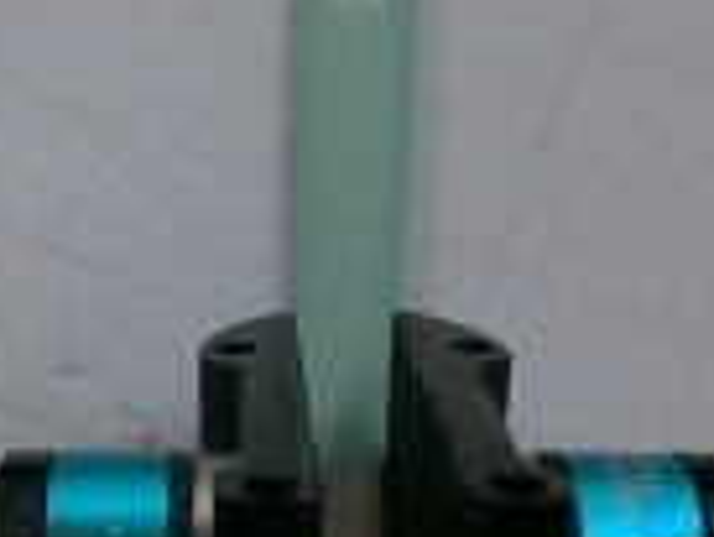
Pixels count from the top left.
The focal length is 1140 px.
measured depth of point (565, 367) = 125 millimetres
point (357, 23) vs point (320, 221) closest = Point (320, 221)
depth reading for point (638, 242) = 135 millimetres
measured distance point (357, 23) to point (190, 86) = 23 millimetres
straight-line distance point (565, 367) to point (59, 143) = 64 millimetres
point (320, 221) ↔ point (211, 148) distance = 20 millimetres
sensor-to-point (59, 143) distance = 135 millimetres
